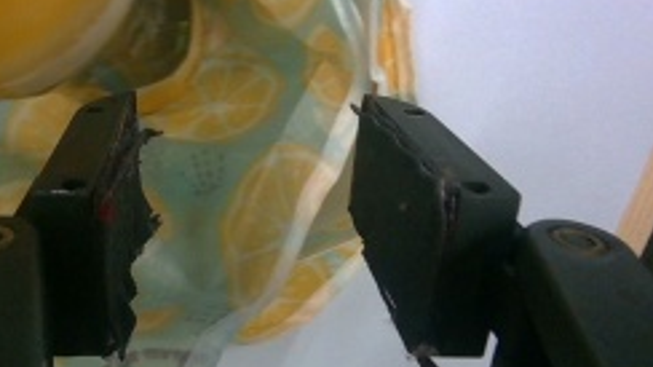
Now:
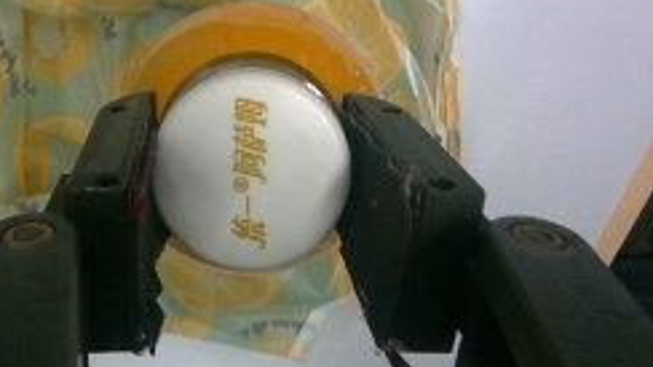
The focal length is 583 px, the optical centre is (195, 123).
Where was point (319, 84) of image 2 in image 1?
out of view
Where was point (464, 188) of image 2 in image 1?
on the gripper
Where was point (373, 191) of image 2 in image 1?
on the gripper
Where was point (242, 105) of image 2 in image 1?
out of view
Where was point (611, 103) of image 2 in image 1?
[612, 61]
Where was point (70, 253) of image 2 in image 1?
on the gripper
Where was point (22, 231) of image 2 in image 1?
on the gripper
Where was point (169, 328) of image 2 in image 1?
out of view
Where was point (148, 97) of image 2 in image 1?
on the gripper
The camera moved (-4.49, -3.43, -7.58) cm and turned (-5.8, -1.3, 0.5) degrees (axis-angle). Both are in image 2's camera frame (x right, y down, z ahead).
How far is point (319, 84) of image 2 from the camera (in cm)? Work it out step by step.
Match in image 1: out of view, so can't triangulate
Depth by eye ≈ 10.9 cm
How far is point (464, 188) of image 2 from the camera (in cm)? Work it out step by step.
Match in image 1: it moves with the camera, so can't triangulate
Depth by eye ≈ 7.4 cm
